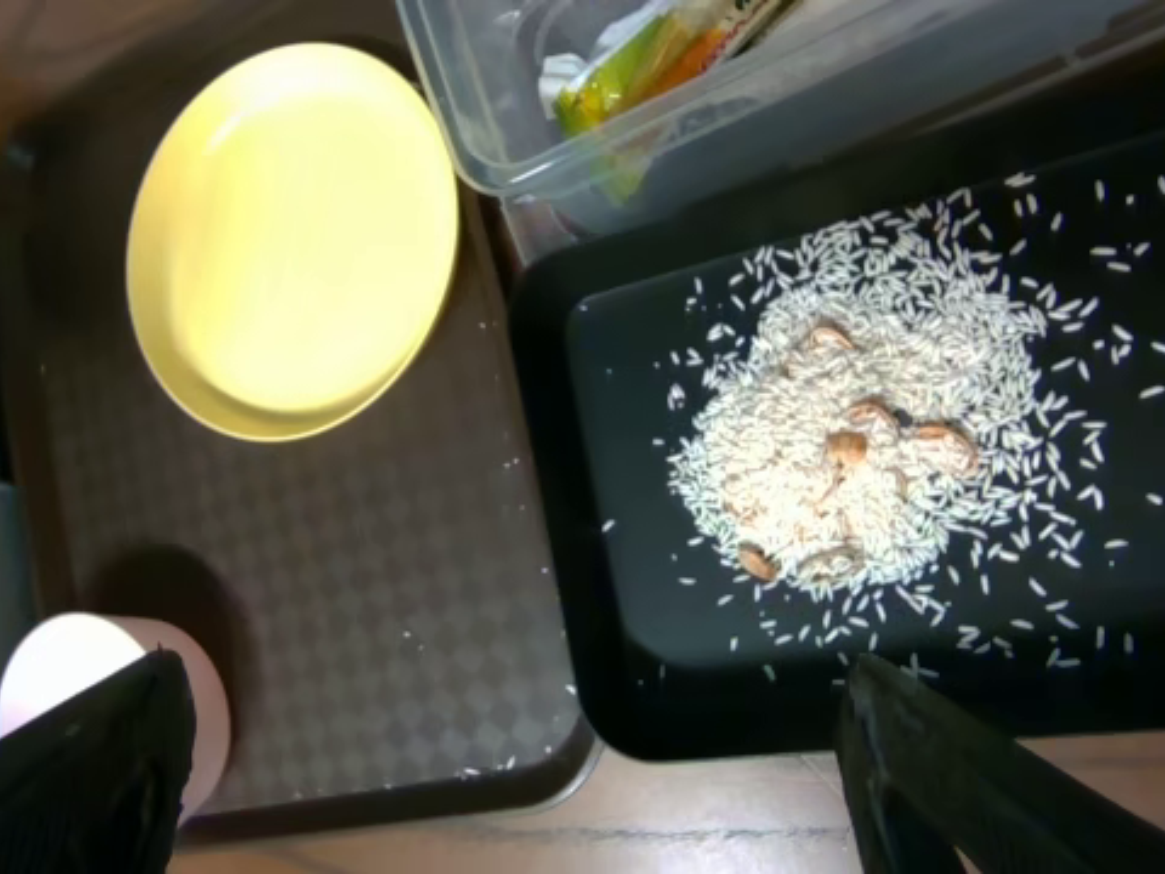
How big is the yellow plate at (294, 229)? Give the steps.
Real size ~ 18.4 cm
Edge pixels: (229, 432), (356, 52)
Size in the image = sqrt((356 - 229)**2 + (432 - 52)**2) = 401 px
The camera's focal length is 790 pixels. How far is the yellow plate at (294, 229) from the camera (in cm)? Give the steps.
Distance = focal length * real size / size in the image = 790 * 18.4 / 401 = 36.2 cm
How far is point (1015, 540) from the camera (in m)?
0.265
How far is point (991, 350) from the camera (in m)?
0.269
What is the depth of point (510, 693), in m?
0.331
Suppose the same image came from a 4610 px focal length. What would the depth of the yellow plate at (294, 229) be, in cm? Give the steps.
Distance = focal length * real size / size in the image = 4610 * 18.4 / 401 = 211.5 cm
